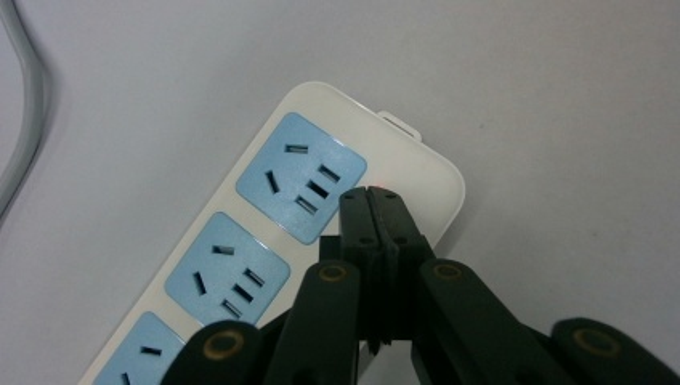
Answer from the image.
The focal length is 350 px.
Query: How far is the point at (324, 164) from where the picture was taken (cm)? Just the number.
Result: 11.6
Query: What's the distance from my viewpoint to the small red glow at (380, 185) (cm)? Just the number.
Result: 11.2
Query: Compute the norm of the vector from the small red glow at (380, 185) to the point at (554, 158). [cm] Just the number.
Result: 7.3
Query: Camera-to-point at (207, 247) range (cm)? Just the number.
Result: 11.8
